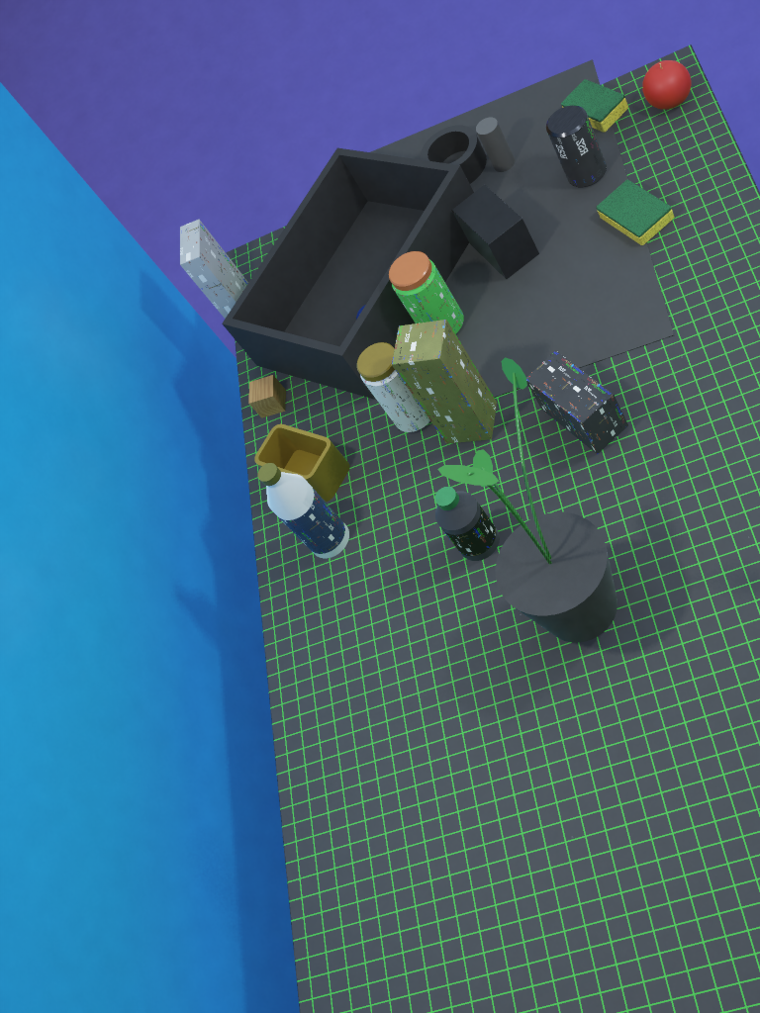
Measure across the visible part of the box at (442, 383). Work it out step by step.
Real span ≈ 9.6 cm
Opposite edges: (416, 399), (473, 365)
Apparent span = √((473 − 416)² + (399 − 365)²) = 66 px
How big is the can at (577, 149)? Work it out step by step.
Real span ≈ 13.1 cm
Opposite edges: (561, 108), (591, 184)
Apparent span = √((591 − 561)² + (184 − 108)²) = 82 px
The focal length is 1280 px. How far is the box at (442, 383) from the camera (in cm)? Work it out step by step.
Depth = focal length × real span ÷ apparent span = 1280 × 9.6 ÷ 66 = 186.2 cm
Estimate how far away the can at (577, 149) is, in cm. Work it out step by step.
Depth = focal length × real span ÷ apparent span = 1280 × 13.1 ÷ 82 = 204.5 cm
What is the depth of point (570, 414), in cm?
176.3
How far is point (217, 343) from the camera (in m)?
2.55
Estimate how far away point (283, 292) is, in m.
2.17
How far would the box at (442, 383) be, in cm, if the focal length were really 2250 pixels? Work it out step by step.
Depth = focal length × real span ÷ apparent span = 2250 × 9.6 ÷ 66 = 327.3 cm
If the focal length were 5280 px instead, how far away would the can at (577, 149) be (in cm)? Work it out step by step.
Depth = focal length × real span ÷ apparent span = 5280 × 13.1 ÷ 82 = 843.5 cm
